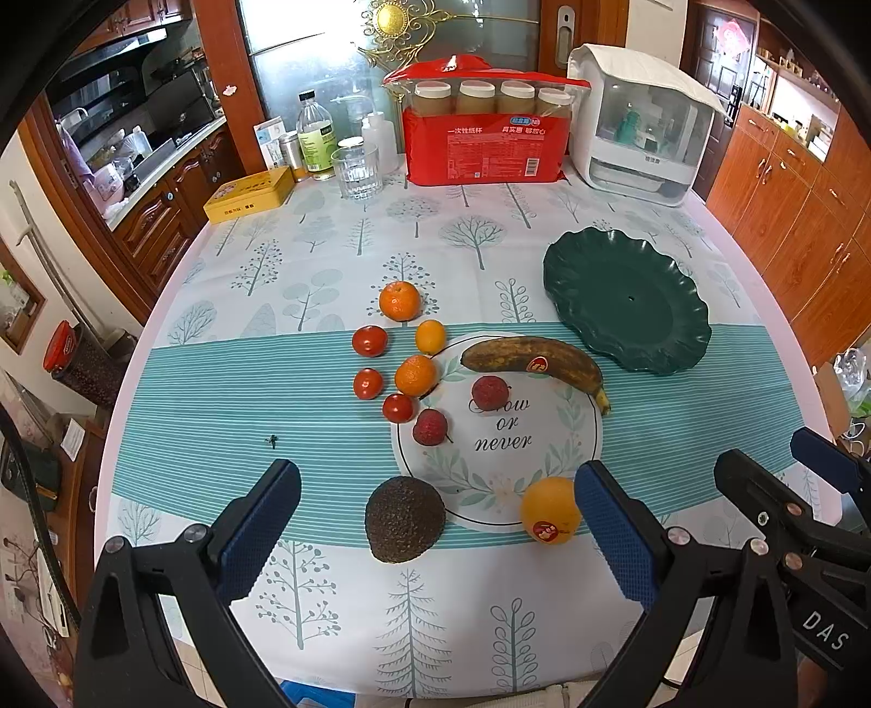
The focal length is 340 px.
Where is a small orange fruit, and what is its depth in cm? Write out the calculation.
Location: (400, 298)
Endpoints: (379, 301), (419, 301)
Size in the image = 419 - 379 = 40 px
Physical size ≈ 4.4 cm
Distance = focal length * physical size / size in the image = 340 * 4.4 / 40 = 37.4 cm
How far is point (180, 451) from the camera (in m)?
0.300
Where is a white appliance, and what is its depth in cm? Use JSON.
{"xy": [642, 123], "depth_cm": 38.9}
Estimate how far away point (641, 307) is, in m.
0.362
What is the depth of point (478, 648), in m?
0.203
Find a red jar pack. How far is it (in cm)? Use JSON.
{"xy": [476, 123], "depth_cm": 41.7}
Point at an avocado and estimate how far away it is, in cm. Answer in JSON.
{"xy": [406, 510], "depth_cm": 22.1}
